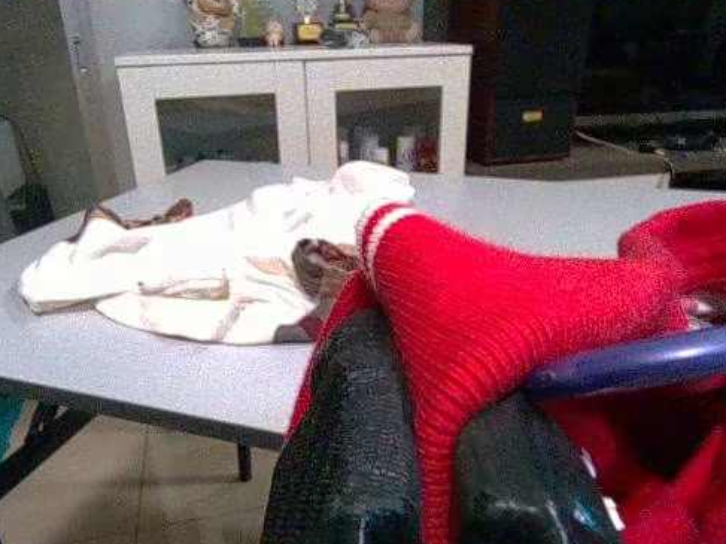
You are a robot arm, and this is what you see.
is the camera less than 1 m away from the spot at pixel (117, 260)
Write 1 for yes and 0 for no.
1

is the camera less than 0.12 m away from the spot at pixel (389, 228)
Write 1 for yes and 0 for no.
1

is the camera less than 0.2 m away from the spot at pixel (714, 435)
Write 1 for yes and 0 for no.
1

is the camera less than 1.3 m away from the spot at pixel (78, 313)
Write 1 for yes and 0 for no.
1

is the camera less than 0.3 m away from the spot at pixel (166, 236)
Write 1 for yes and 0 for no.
0

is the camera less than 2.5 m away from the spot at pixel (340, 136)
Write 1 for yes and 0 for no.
1

